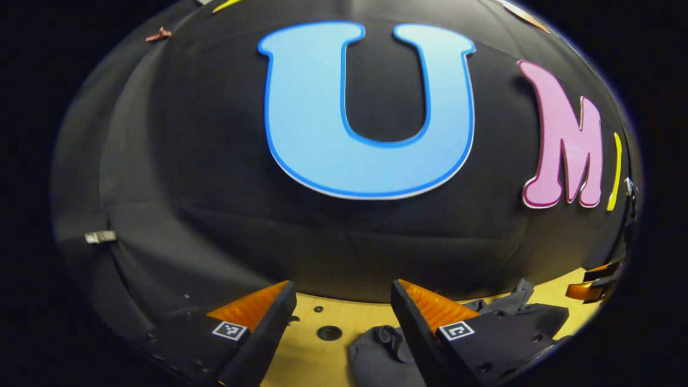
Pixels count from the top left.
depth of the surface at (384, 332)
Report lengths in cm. Approximately 30.6 centimeters
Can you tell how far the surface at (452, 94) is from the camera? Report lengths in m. Approximately 0.215 meters
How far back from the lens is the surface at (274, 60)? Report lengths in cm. Approximately 24.5 centimeters
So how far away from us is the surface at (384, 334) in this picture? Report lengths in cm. Approximately 30.2 centimeters
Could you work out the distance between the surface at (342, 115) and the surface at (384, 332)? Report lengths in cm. Approximately 46.1 centimeters
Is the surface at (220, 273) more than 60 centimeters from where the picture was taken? No
